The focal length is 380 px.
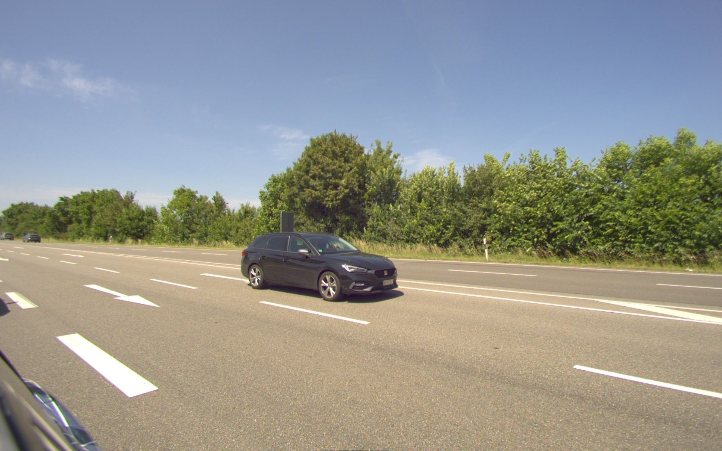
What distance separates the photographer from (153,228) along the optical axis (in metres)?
53.1

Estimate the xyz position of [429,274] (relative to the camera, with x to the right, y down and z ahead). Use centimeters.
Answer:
(254, 166, 1285)

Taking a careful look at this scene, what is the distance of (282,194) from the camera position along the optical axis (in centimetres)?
3597

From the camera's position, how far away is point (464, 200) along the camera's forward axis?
22.9 metres

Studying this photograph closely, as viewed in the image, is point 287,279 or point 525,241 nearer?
point 287,279

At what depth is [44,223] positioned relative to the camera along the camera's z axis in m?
78.6

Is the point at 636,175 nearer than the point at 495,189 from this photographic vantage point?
Yes

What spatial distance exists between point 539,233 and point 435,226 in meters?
6.03

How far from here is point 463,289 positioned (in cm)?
939

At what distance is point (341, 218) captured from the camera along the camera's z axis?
91.7 ft

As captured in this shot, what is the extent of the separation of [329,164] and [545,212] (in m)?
14.4

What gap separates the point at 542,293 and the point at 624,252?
10.6 metres

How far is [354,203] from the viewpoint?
26987mm

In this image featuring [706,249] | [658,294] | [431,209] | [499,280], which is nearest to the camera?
[658,294]

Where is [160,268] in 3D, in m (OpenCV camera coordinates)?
(-8.30, 1.81, 15.97)

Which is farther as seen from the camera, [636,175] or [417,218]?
[417,218]

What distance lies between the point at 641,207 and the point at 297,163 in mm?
25077

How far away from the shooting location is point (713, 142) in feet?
54.0

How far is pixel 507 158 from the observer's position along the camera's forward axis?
24602 mm

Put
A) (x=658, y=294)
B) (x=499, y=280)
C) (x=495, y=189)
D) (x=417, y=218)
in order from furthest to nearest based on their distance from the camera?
(x=417, y=218), (x=495, y=189), (x=499, y=280), (x=658, y=294)

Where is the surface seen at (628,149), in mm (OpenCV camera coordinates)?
(13106, -3474, 17973)

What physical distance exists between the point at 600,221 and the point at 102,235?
66343 millimetres

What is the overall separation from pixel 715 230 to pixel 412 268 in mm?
11692
